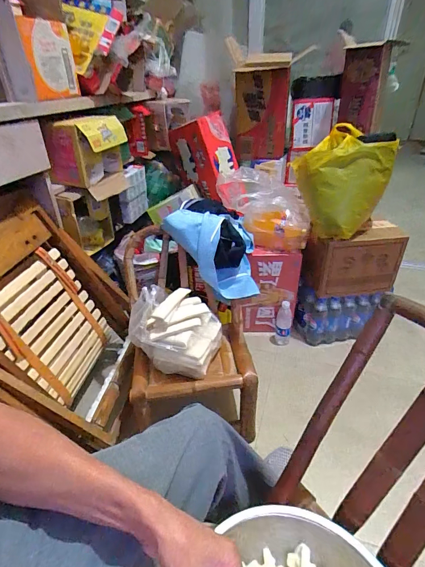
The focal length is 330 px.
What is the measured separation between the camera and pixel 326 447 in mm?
1120

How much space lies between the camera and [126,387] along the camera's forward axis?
1.020 metres

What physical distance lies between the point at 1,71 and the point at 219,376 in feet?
3.599

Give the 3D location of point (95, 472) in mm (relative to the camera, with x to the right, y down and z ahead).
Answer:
(-136, 220, 379)

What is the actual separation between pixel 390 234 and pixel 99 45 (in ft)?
4.023

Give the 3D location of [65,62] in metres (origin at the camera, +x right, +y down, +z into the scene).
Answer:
(-0.481, -0.725, 1.068)

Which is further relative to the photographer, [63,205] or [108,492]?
[63,205]

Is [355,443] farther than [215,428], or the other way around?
[355,443]

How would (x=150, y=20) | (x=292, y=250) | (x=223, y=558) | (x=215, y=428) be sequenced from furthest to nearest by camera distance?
(x=150, y=20), (x=292, y=250), (x=215, y=428), (x=223, y=558)

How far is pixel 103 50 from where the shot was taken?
113.0cm

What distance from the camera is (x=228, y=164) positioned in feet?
4.755

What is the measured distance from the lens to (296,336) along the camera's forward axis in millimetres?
1414

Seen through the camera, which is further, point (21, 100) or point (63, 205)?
point (63, 205)

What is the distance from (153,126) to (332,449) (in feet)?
4.945

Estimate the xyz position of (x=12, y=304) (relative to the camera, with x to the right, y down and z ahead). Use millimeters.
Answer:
(-564, 60, 921)

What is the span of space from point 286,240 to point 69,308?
0.820 metres

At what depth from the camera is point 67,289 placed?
1.088 metres

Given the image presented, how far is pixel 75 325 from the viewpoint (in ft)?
3.703

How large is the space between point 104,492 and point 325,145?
1.141 meters

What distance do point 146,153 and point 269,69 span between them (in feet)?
2.104

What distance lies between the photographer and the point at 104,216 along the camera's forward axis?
124.3 cm

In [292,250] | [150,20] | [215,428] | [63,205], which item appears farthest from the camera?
[150,20]

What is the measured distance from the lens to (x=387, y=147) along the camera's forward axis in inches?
40.80
